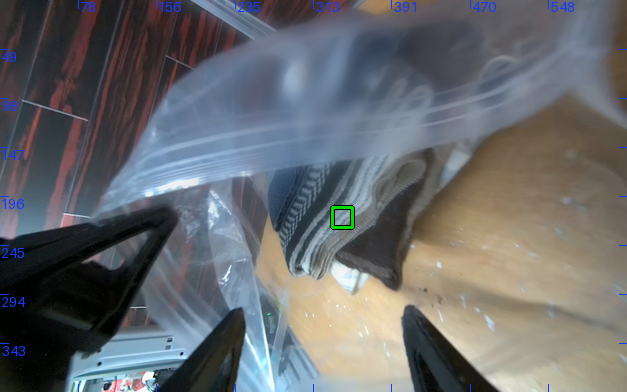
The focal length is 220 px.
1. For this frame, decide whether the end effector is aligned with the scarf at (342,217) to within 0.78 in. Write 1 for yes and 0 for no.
0
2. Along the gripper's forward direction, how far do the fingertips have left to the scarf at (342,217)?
In the pointing direction, the distance still to close between the jaws and the scarf at (342,217) is 5.1 in.
